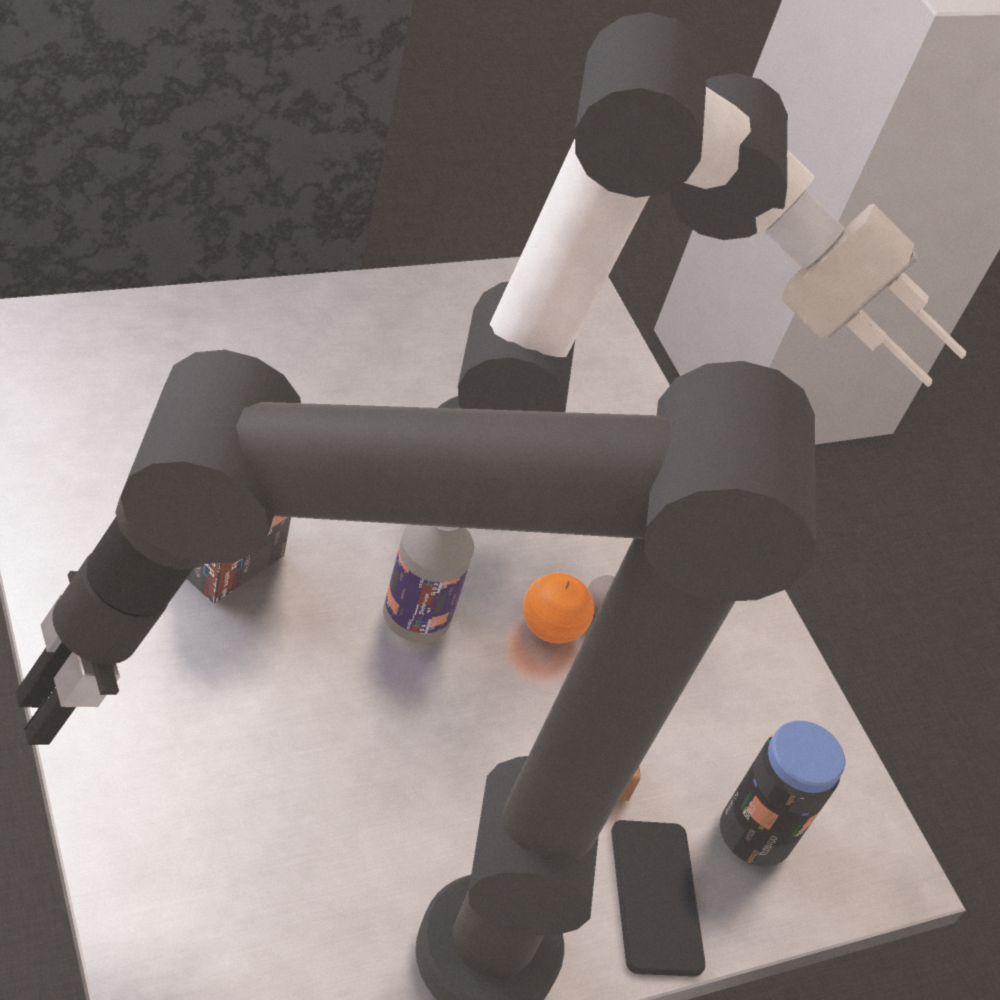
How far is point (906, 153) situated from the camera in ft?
8.355

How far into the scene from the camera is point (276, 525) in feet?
4.956

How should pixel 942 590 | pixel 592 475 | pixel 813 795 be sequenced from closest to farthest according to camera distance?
pixel 592 475, pixel 813 795, pixel 942 590

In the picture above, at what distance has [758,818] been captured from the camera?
1.402 metres

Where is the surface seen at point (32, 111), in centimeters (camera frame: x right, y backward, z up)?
(-73.2, -252.1, 60.8)

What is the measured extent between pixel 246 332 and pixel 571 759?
0.848 metres

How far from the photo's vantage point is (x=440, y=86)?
3.632m

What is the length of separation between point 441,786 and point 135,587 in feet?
1.581

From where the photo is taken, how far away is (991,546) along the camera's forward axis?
3039 mm

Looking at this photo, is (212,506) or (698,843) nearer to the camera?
(212,506)

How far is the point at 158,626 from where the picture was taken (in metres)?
1.484

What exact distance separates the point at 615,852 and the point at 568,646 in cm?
22.7

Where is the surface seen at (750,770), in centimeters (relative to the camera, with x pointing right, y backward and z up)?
(21.9, -140.8, -23.6)

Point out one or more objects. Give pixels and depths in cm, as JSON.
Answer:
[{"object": "bottle", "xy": [427, 581], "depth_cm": 146.6}, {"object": "jar", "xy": [782, 793], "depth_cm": 136.5}]

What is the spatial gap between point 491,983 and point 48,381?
2.537 ft

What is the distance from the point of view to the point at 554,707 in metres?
1.073

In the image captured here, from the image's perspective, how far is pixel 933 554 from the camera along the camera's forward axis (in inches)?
117.79

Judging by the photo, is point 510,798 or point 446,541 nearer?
point 510,798
